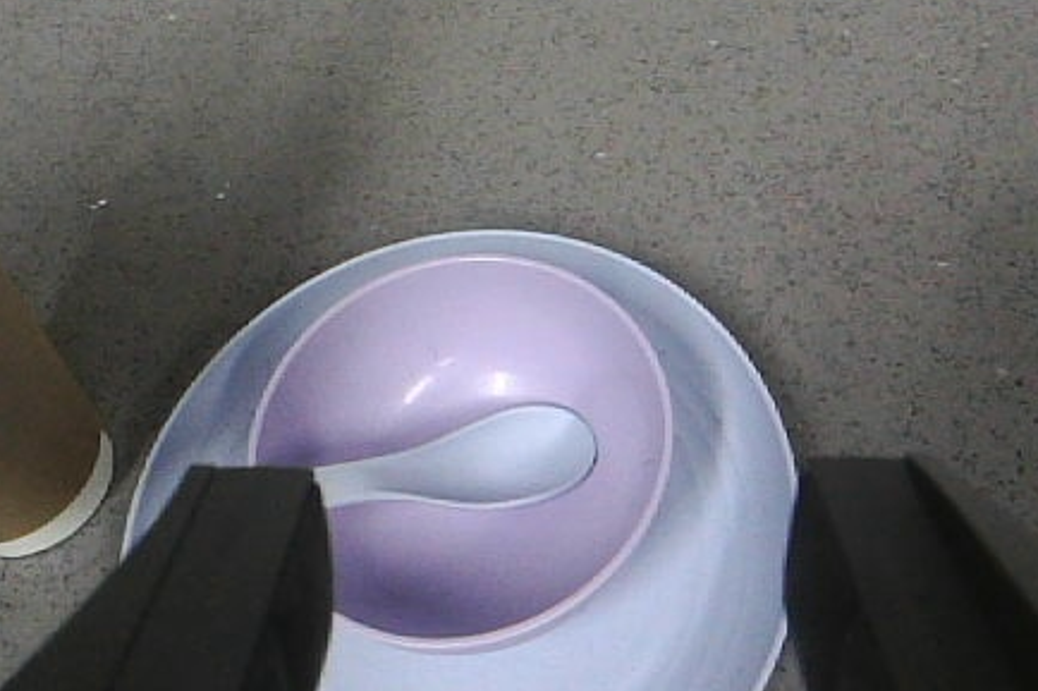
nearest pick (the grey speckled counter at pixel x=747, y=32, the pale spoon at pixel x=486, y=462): The pale spoon.
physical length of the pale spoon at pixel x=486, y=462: 9 centimeters.
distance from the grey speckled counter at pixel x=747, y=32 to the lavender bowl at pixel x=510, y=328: 20 centimeters.
